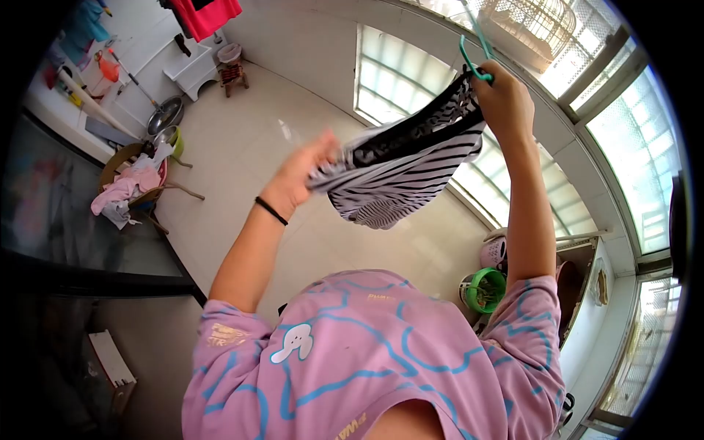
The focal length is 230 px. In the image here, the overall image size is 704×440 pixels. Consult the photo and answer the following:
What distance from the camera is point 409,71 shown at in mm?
938

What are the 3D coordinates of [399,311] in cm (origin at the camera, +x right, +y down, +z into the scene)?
(7.4, 10.8, 26.9)

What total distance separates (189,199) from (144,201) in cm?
46.6

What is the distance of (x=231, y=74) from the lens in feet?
4.621

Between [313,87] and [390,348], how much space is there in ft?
5.824

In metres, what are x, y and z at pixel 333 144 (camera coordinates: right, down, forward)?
(-0.014, -0.134, 0.347)

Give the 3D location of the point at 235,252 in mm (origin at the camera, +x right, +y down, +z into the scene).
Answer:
(-154, 36, 296)

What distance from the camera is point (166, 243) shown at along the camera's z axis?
1.228 metres

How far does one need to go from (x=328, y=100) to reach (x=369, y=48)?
2.122 feet

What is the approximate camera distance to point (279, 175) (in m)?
0.311

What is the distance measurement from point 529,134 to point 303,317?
0.363m

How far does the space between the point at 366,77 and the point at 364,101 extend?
21.1 cm

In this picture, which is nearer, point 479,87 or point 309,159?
point 479,87

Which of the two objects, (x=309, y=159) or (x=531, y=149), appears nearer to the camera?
(x=531, y=149)

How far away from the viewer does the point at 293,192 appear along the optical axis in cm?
32.7

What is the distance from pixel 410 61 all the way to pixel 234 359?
128.3 cm

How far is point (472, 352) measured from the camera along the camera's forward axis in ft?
0.620

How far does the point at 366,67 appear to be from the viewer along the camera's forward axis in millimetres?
1076

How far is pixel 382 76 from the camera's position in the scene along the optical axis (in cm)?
108.8

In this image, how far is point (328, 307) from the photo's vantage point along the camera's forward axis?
10.64 inches
